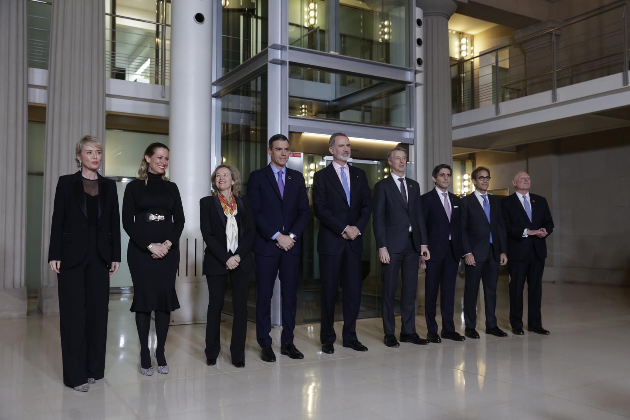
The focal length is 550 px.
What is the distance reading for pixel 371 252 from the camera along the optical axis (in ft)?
22.5

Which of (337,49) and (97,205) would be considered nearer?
(97,205)

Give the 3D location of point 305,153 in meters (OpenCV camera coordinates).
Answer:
(-0.11, -0.64, 6.30)

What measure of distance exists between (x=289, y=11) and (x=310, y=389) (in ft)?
14.3

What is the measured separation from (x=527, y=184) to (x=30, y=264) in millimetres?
7936

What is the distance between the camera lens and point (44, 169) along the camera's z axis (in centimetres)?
752

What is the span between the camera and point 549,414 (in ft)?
9.94

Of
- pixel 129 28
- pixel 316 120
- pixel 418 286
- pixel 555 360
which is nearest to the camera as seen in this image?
pixel 555 360

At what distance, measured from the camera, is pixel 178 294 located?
6461 mm

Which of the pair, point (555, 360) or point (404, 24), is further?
point (404, 24)

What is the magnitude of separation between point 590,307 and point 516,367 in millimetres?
4351

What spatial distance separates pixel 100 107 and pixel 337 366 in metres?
5.35

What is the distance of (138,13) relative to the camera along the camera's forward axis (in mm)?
11141

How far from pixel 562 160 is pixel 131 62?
9.64m

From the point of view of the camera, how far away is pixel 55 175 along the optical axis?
7293 millimetres

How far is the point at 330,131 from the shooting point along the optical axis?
6.35 metres

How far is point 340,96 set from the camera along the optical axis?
6.49 m

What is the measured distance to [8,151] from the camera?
7.16m

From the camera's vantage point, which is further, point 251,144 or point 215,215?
point 251,144

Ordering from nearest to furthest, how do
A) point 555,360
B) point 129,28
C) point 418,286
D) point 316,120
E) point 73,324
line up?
point 73,324 → point 555,360 → point 316,120 → point 418,286 → point 129,28

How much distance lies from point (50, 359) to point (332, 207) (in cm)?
266

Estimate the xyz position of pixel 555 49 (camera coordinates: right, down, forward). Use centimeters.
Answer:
(477, -318, 1094)

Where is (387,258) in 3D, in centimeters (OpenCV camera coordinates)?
(65, 43, 491)
